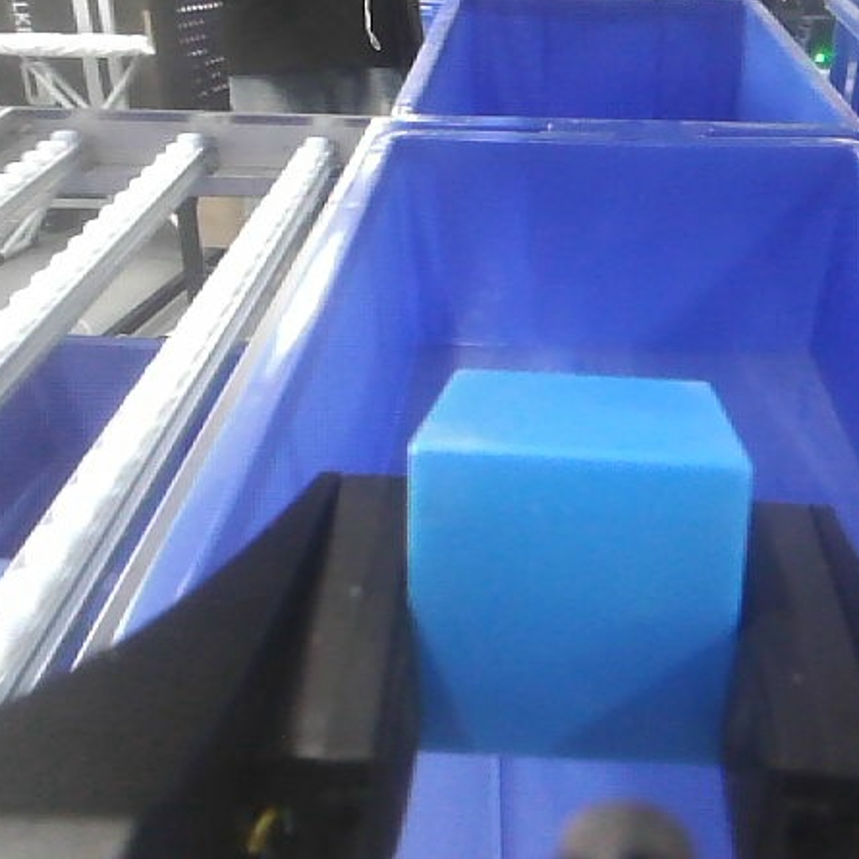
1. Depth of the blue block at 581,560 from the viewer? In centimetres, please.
9.6
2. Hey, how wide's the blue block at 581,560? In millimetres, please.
34
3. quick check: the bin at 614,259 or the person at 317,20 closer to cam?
bin
